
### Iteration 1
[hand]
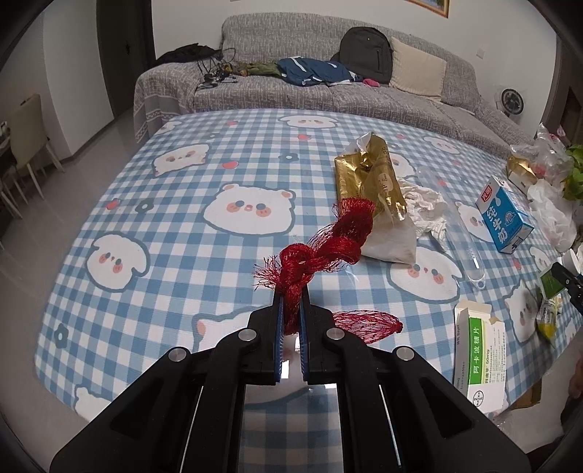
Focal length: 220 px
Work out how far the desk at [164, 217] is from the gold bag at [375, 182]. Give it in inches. 9.1 in
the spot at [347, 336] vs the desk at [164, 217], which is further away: the desk at [164, 217]

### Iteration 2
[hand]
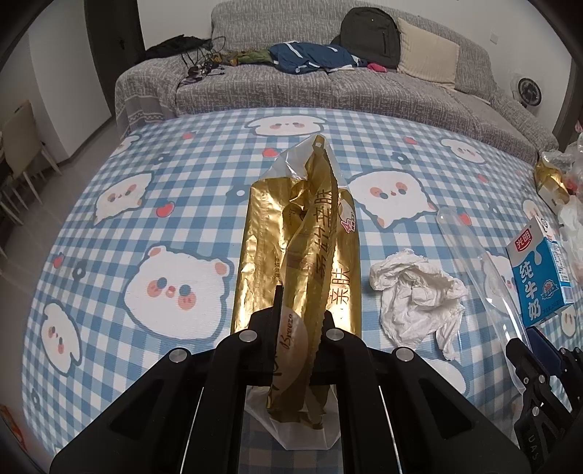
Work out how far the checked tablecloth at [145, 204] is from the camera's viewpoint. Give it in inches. 8.8 in

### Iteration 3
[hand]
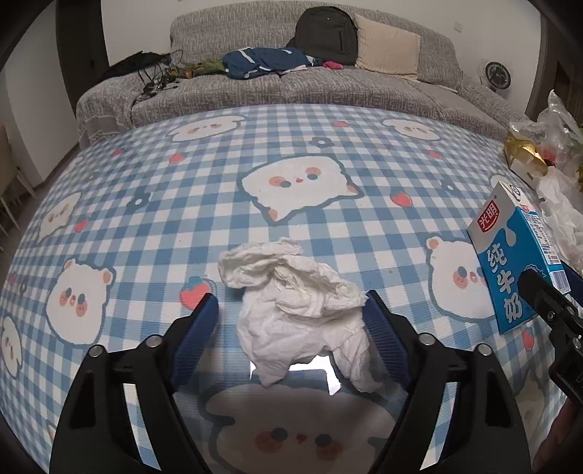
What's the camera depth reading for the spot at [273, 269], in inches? 4.8 in
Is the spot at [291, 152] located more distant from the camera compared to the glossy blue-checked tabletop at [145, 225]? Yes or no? yes
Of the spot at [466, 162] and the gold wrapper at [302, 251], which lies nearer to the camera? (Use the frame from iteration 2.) the gold wrapper at [302, 251]
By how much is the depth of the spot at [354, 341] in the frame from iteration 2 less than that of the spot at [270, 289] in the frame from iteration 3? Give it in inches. 1.8 in
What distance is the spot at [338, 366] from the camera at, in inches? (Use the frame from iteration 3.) 4.0 in
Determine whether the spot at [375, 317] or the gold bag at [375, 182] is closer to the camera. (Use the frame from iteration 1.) the spot at [375, 317]
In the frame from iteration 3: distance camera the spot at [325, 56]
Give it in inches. 33.2 in
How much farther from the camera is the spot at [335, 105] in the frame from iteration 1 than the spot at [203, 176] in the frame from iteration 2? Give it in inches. 21.2 in
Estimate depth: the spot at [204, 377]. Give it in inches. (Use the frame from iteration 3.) 4.0 in
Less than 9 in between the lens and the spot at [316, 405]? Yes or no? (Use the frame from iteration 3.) yes
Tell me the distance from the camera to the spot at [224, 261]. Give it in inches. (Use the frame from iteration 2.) 7.1 in
